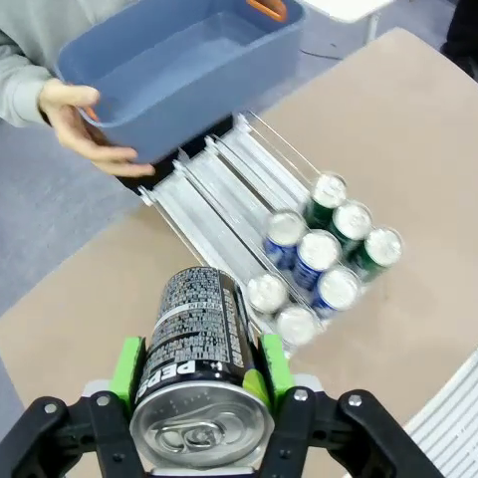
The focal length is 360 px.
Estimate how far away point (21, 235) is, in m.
1.737
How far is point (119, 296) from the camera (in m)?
0.605
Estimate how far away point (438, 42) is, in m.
1.732
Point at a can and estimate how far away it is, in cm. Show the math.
Pixel: (285, 228)
Edges: (266, 232), (297, 243)
Size in pixels = sqrt((297 - 266)^2 + (243 - 232)^2) = 33 px
True size: about 4.2 cm
Distance = focal length * true size / size in pixels = 360 * 4.2 / 33 = 45.8 cm
